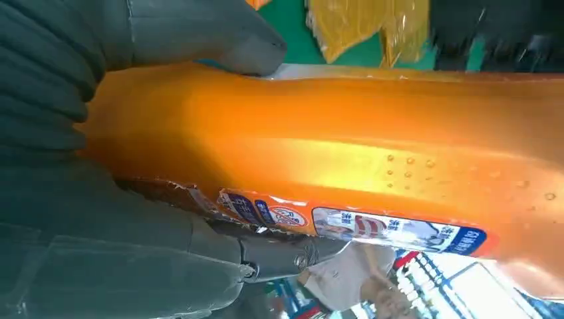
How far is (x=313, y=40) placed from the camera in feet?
1.50

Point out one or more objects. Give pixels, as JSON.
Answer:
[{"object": "bottle", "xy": [333, 147]}]

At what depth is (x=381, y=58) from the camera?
556 millimetres

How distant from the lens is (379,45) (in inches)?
20.88

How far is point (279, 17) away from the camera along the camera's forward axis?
405 millimetres
